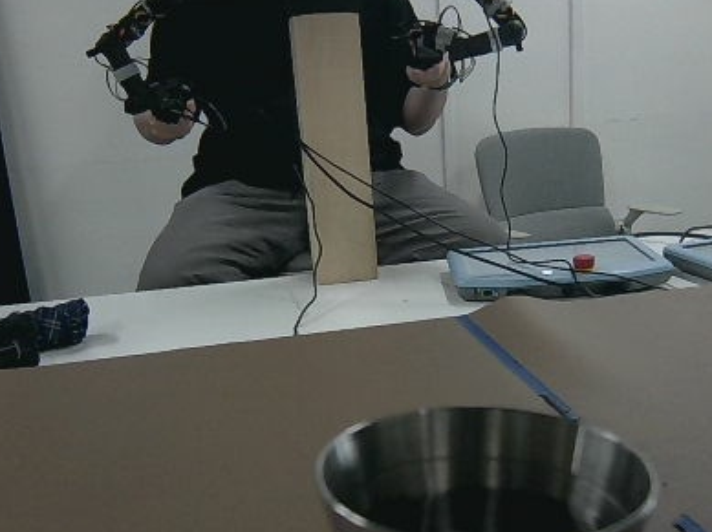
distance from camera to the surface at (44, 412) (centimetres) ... 57.7
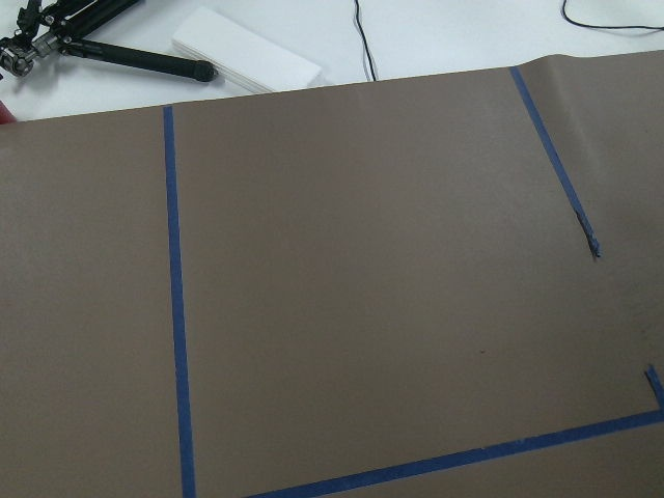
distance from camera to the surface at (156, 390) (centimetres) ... 40.2
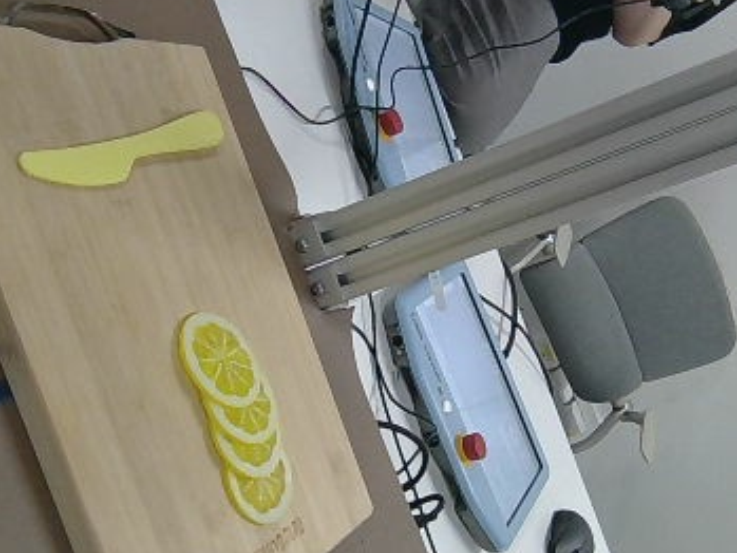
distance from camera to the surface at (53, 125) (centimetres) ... 50.4
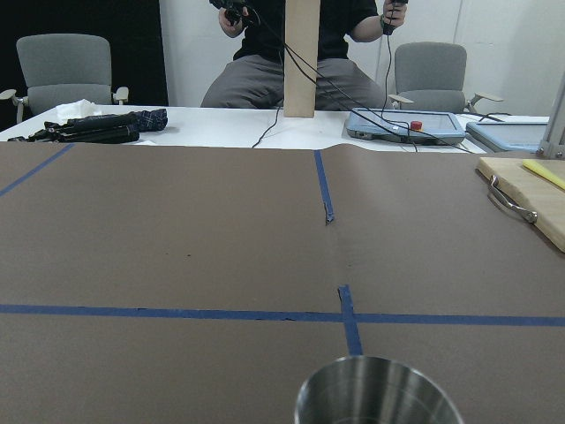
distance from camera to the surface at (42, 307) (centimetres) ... 32.9
